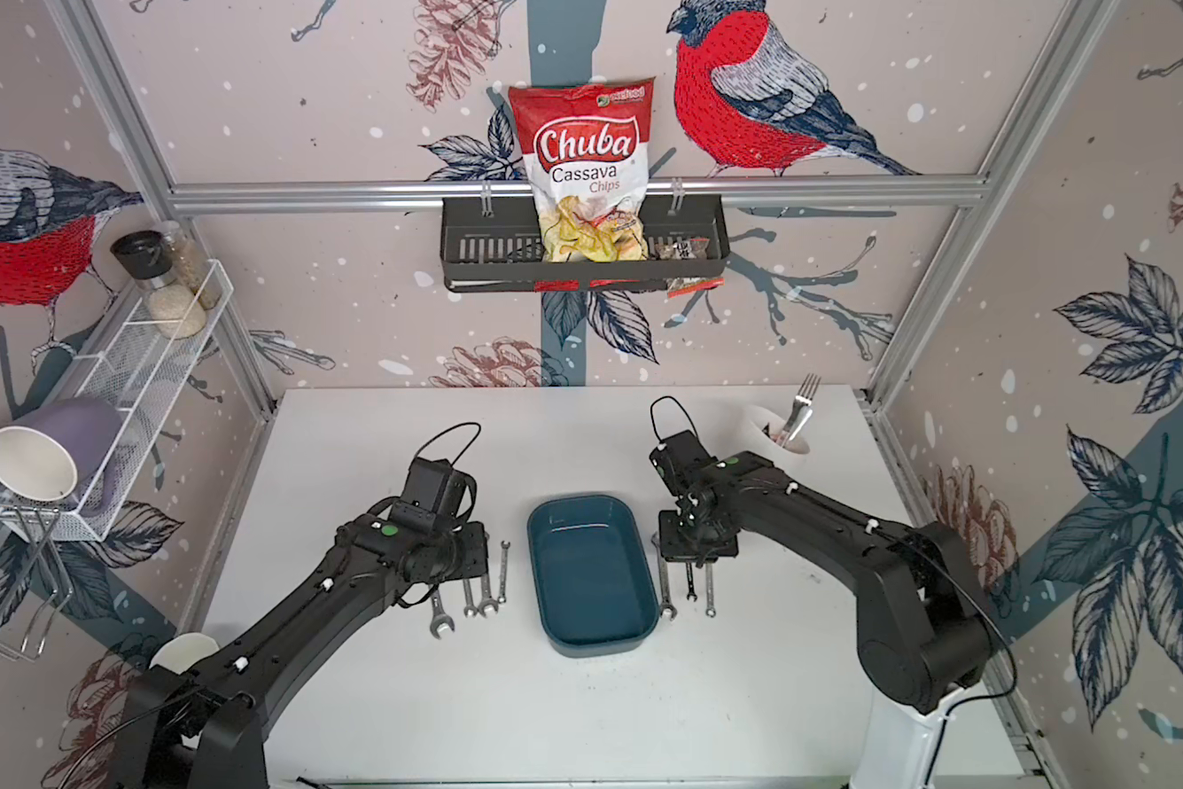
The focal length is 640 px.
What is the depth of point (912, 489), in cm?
115.2
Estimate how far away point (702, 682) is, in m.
0.890
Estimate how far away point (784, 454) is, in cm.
95.1
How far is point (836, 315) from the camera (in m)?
1.179
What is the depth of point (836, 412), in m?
1.219
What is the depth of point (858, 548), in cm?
53.9
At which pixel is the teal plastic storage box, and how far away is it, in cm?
(590, 559), 100.3 cm
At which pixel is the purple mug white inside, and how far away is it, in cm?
(81, 445), 61.7 cm
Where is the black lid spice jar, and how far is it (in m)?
(177, 313), 0.845 m
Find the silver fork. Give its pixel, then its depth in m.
(804, 401), 1.052 m
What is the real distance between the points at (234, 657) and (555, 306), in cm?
83.7
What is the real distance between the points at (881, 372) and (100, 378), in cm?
125.8
